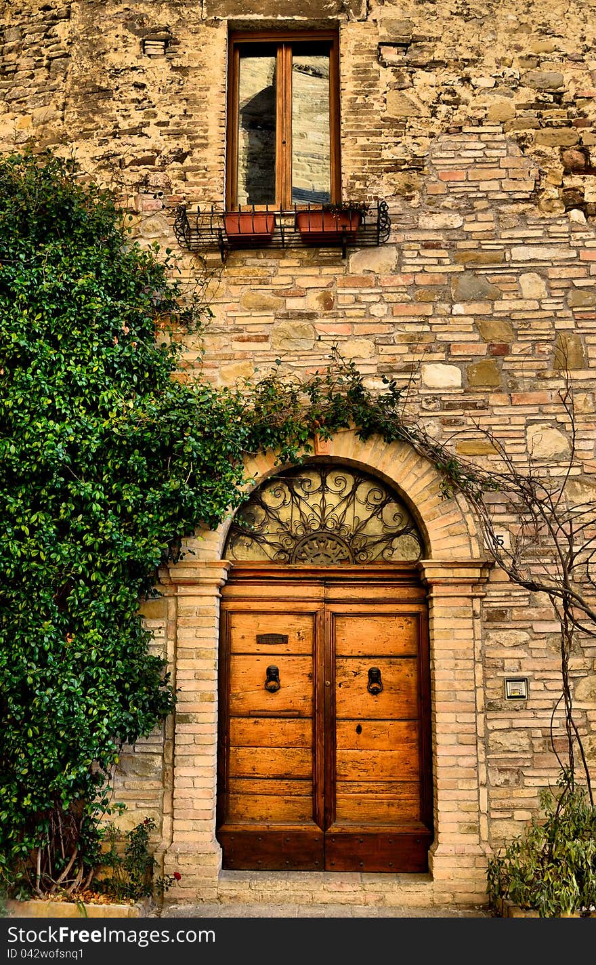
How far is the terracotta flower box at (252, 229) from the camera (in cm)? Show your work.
Edge pixels: (224, 227), (275, 227)
True size ~ 35.6 cm
Size in the image = 275 - 224 = 51 px
Focal length ~ 800 px
Distance from the camera = focal length * true size / size in the image = 800 * 35.6 / 51 = 558.4 cm
